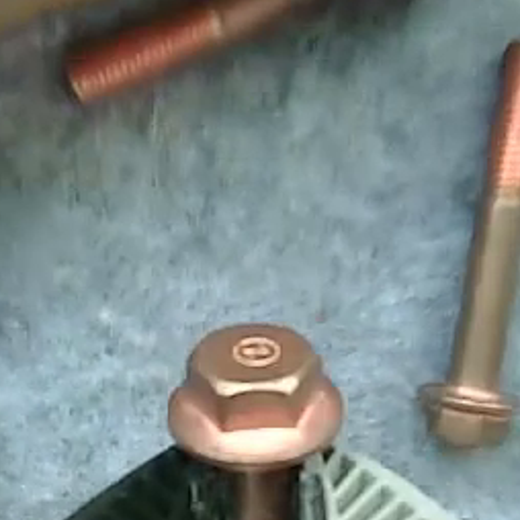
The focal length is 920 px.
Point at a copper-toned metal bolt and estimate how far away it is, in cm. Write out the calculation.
Location: (467, 408)
Edge pixels: (461, 447), (509, 48)
Apparent size = sqrt((509 - 461)**2 + (447 - 48)**2) = 402 px
Actual size ~ 7.4 cm
Distance from the camera = focal length * actual size / apparent size = 920 * 7.4 / 402 = 16.9 cm
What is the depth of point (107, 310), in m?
0.180
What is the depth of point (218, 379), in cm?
11.0
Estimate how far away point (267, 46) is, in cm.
17.2
